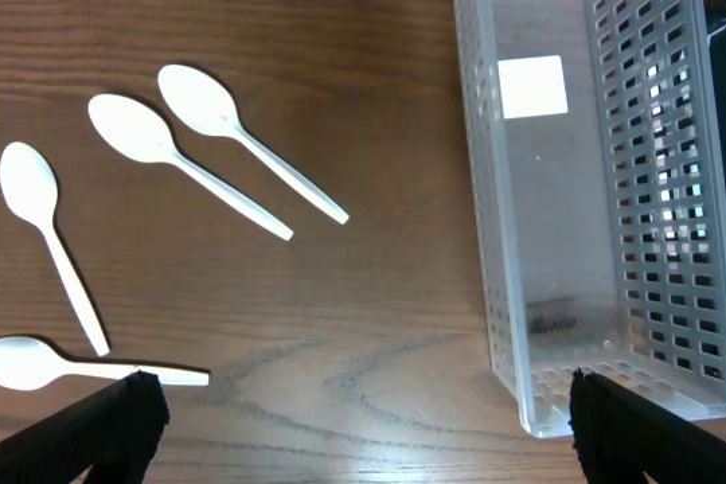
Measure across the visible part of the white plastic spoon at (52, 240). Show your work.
True span ≈ 16.8 cm
Edges: (9, 143), (103, 353)
Span in the image = sqrt((103 - 9)^2 + (353 - 143)^2) = 230 px
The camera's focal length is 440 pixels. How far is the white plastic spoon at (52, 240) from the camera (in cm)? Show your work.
Depth = focal length * true span / span in the image = 440 * 16.8 / 230 = 32.1 cm
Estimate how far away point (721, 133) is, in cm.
32.9
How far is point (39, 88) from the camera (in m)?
0.318
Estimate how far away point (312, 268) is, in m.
0.323
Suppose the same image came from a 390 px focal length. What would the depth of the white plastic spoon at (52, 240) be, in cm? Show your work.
Depth = focal length * true span / span in the image = 390 * 16.8 / 230 = 28.5 cm
